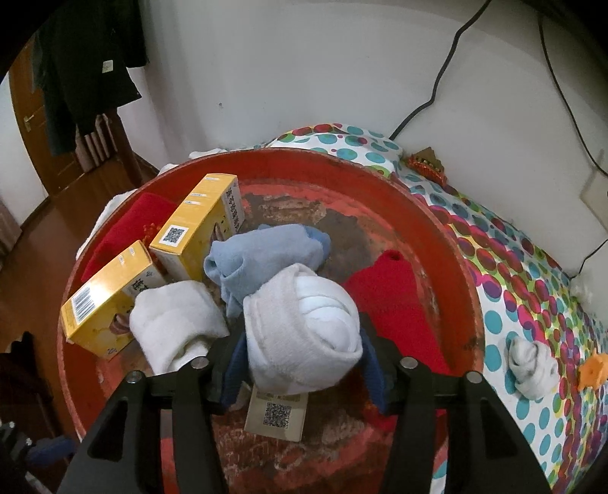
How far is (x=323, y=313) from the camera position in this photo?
87mm

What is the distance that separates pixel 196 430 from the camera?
4.5 cm

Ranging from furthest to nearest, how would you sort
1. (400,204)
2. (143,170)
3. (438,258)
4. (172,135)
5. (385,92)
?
(143,170)
(172,135)
(385,92)
(400,204)
(438,258)

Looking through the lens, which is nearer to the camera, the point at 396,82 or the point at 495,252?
the point at 495,252

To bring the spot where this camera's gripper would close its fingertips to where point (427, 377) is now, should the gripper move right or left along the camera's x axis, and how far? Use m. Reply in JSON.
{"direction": "right", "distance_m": 0.042}

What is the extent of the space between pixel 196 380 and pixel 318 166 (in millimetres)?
224

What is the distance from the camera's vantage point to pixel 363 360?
0.290 ft

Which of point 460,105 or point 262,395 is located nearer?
point 262,395

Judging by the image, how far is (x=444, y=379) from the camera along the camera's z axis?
6.8 cm

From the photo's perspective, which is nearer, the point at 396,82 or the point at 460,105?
the point at 460,105

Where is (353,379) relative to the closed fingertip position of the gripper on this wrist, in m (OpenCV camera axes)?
(0.031, 0.041, 0.004)

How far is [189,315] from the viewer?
0.377 ft

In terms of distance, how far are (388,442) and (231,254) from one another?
0.152 metres

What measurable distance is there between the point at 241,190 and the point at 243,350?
0.195 m

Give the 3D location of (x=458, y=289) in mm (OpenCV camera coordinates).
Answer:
(113, 23, 143)

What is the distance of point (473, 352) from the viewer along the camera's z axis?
0.107 metres

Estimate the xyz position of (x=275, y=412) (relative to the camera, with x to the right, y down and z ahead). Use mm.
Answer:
(-14, 77, 98)

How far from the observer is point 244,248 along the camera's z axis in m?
0.132

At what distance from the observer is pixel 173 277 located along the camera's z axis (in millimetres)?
148

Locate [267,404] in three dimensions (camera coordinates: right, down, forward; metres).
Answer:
(-0.018, 0.073, 0.100)

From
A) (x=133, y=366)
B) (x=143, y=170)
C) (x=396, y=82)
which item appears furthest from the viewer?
(x=143, y=170)

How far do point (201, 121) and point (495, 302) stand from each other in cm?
79.2

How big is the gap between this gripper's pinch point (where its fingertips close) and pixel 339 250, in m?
0.086

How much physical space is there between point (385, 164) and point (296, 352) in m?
0.246

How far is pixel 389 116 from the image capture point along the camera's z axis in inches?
10.96

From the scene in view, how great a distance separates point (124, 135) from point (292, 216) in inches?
34.95

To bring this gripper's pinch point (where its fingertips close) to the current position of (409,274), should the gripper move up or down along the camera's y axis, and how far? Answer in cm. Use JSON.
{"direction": "up", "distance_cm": 2.7}
